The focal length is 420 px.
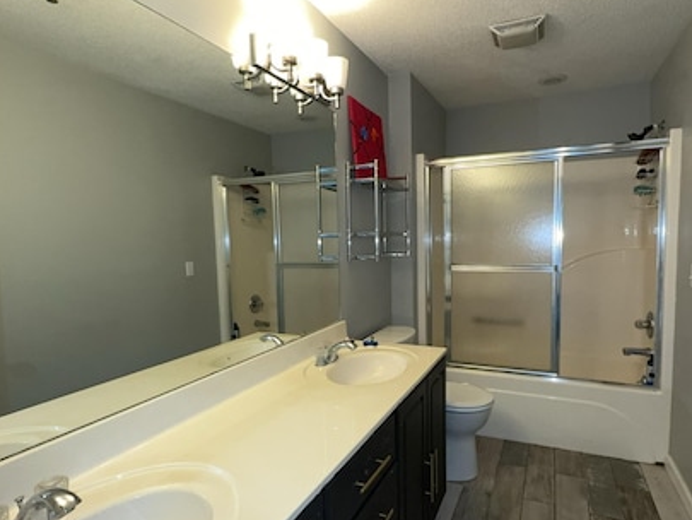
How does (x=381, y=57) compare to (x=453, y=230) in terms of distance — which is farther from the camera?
(x=453, y=230)

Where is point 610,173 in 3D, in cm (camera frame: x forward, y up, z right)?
(311, 67, 207)

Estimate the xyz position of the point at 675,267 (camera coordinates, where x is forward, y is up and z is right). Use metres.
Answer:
(2.19, -0.04, 1.86)

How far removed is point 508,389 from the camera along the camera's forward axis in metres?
2.70

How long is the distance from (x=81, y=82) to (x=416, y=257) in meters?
2.14

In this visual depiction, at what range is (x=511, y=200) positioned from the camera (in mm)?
3030

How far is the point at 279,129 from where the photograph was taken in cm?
180

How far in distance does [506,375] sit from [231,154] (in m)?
2.23

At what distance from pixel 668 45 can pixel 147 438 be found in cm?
318

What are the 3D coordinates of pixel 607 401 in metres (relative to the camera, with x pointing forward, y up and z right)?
(2.39, -0.86, 1.59)

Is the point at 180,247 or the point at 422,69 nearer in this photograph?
the point at 180,247

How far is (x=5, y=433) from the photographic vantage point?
0.96 meters

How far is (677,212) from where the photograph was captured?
2.19 metres

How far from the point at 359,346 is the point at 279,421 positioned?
0.86 metres

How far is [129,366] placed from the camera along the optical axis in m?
1.22

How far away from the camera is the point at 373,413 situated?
4.24ft

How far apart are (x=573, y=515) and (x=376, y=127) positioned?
7.59 feet

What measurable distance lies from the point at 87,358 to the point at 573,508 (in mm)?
2192

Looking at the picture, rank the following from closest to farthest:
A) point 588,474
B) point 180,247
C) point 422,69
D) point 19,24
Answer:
point 19,24, point 180,247, point 588,474, point 422,69

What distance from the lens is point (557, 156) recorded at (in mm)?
2624

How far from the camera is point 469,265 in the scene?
3.06 meters

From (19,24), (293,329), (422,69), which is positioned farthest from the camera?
(422,69)

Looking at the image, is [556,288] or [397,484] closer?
[397,484]
